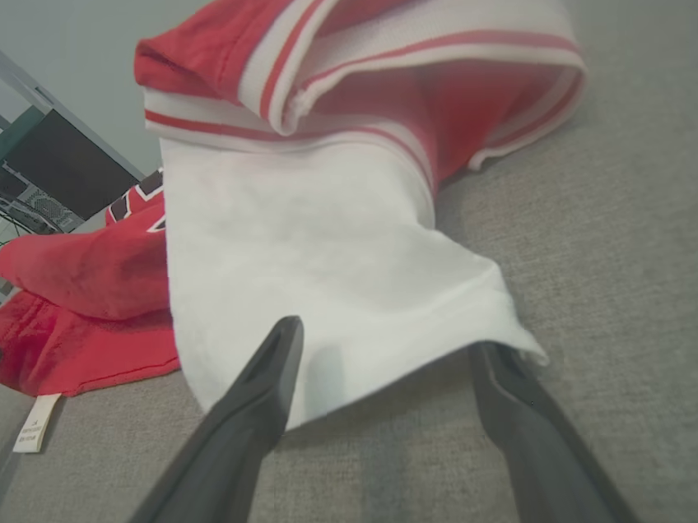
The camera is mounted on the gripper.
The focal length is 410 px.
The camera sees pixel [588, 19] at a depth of 167 mm.
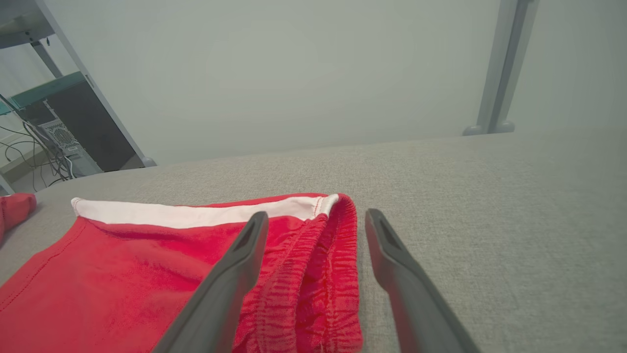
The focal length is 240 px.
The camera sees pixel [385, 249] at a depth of 82 mm.
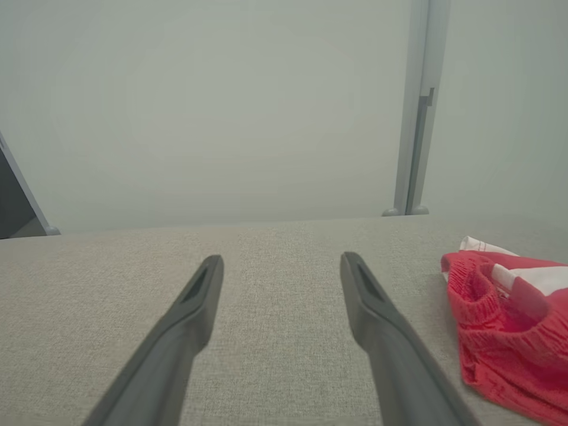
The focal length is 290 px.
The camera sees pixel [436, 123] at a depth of 611 mm.
